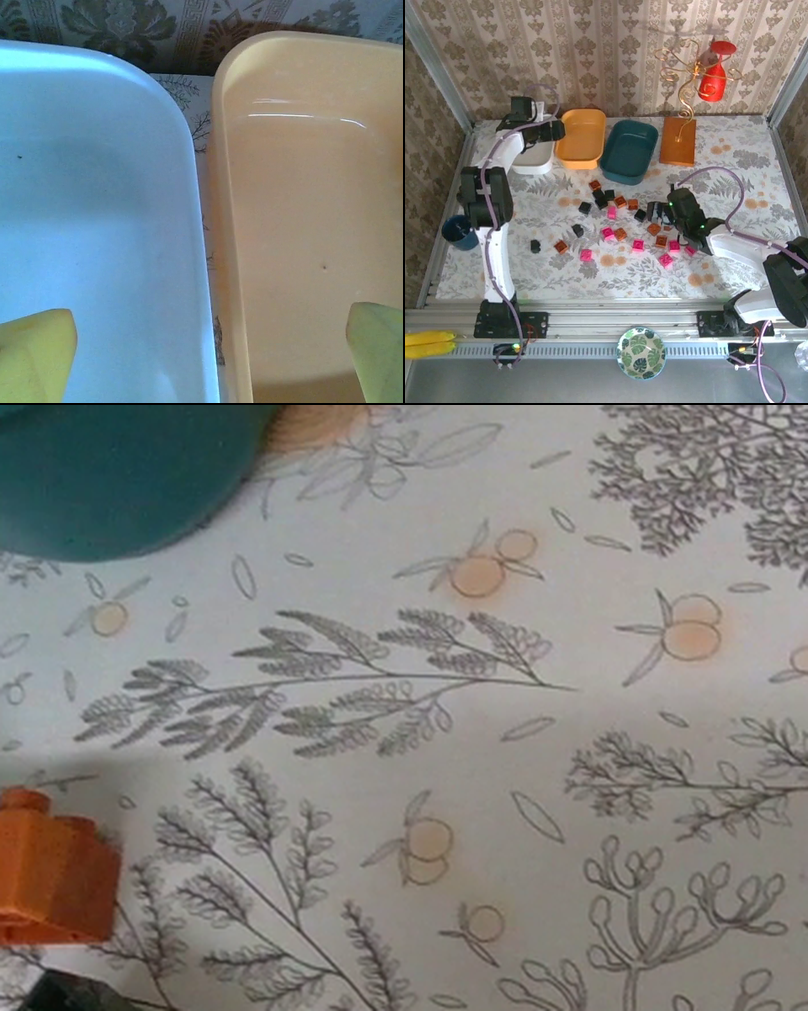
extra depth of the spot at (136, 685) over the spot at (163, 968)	31 mm
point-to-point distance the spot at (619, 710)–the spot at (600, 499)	51 mm
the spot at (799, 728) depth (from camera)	166 mm
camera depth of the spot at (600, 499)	198 mm
